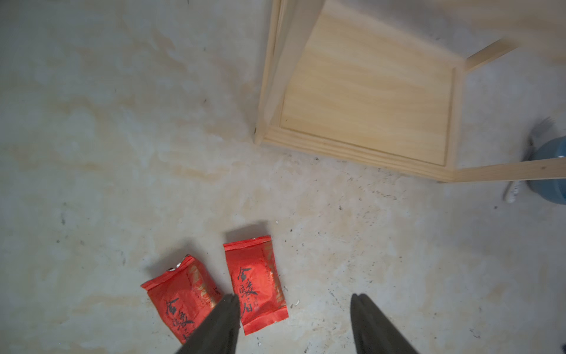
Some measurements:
What forward advance puts the fingertips level with the red sachet at (x=250, y=258)? A rough figure will do.
Answer: The red sachet at (x=250, y=258): 11 centimetres.
Identify whether the red sachet at (x=250, y=258) is left or right of the gripper in the image.
Answer: Left, that's it.
